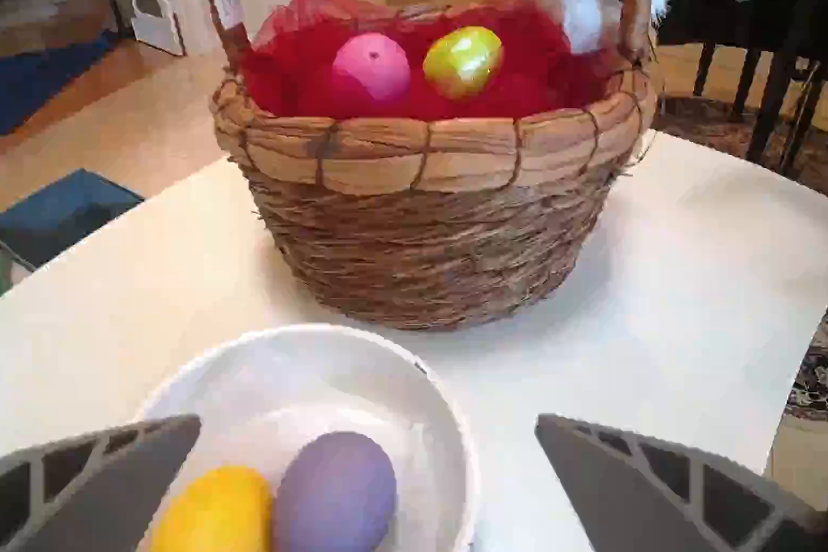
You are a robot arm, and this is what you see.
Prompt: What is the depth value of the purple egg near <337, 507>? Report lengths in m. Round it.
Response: 0.17 m

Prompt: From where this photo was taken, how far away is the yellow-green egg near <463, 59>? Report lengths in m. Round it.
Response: 0.26 m

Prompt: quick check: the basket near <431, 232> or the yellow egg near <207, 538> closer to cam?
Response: The yellow egg

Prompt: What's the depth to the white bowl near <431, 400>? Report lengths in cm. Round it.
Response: 21 cm

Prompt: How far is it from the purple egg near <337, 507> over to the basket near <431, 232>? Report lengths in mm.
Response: 123 mm

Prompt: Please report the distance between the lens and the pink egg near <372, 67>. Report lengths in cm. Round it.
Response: 25 cm

